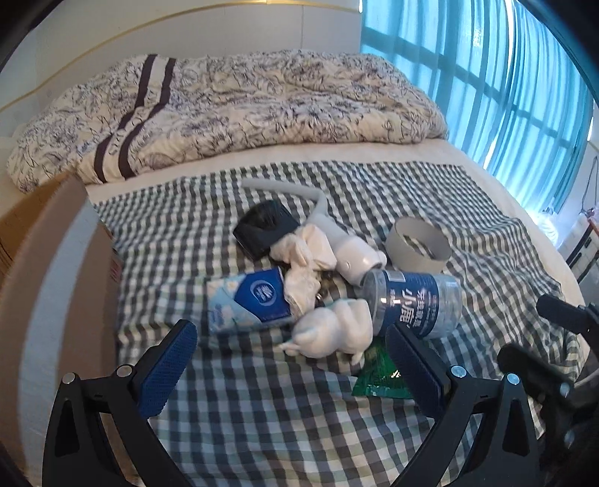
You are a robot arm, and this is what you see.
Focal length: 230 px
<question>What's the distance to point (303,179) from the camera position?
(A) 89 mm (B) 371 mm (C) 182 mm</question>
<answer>(B)</answer>
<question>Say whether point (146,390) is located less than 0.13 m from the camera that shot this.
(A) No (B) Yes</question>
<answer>(B)</answer>
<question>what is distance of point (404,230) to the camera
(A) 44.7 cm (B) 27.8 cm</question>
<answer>(B)</answer>
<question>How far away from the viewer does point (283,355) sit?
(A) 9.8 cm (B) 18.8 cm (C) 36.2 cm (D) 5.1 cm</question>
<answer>(B)</answer>
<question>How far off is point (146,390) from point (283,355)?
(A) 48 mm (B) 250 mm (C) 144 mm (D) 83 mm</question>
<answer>(C)</answer>
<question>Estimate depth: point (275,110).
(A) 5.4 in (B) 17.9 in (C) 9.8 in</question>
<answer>(B)</answer>
